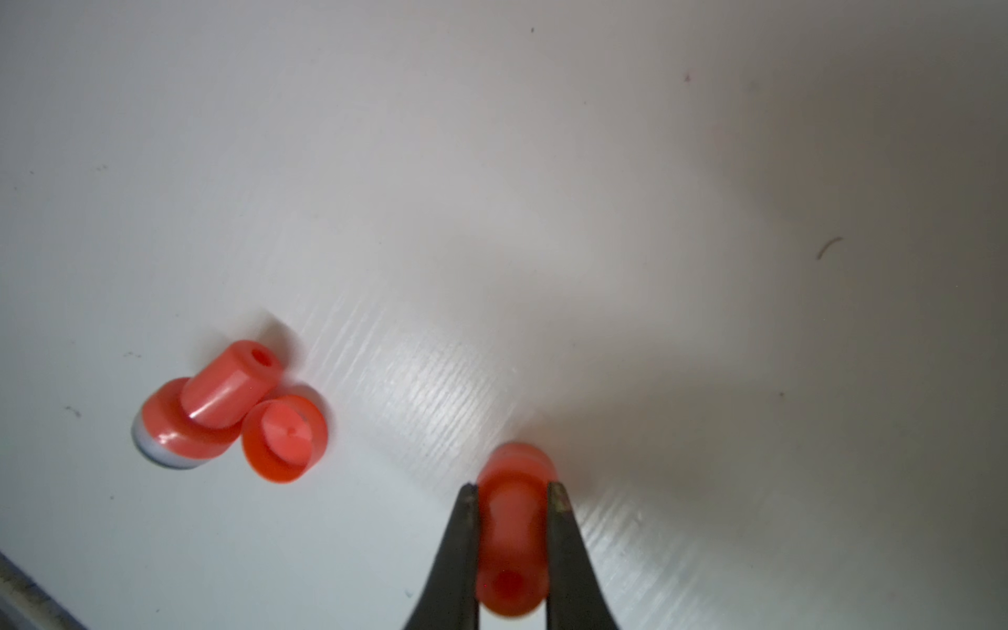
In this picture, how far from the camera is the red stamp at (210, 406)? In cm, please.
10.0
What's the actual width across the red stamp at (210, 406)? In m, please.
0.021
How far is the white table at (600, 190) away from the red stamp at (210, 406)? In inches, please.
4.9
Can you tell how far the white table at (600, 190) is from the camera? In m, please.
0.099
